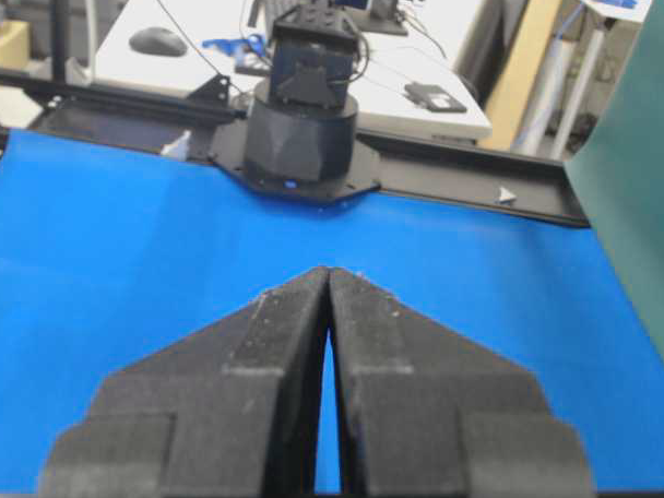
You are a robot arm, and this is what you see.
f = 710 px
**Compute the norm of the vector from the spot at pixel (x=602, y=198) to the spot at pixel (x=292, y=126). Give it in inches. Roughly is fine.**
15 inches

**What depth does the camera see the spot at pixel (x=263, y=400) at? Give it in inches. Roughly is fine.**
3 inches

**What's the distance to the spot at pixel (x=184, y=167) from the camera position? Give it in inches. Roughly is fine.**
31 inches

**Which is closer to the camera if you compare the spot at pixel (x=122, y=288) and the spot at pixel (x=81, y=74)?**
the spot at pixel (x=122, y=288)

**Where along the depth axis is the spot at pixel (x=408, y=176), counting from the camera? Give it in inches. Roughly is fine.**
35 inches

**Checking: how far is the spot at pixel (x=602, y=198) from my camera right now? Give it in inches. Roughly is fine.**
34 inches

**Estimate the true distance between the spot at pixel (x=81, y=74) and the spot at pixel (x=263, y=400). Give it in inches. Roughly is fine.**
37 inches

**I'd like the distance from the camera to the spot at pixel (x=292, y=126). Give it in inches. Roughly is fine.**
30 inches

